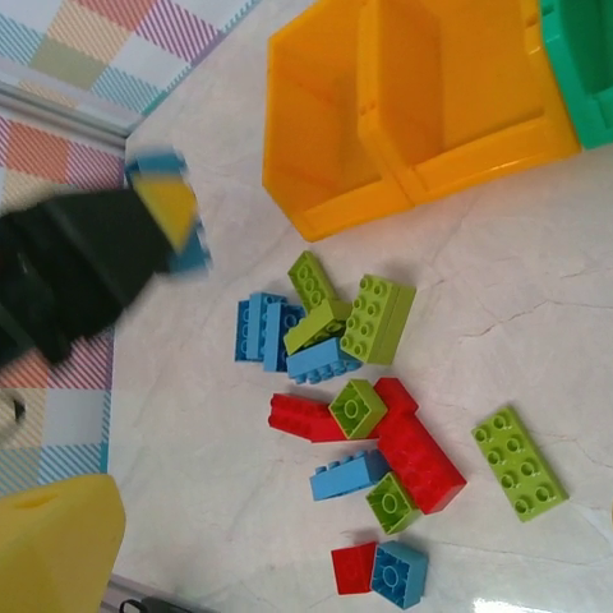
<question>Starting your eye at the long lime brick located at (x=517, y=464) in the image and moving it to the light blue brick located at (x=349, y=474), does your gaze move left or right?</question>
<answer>left</answer>
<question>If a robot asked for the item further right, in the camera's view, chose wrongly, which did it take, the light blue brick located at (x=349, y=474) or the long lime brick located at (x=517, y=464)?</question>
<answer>the light blue brick</answer>
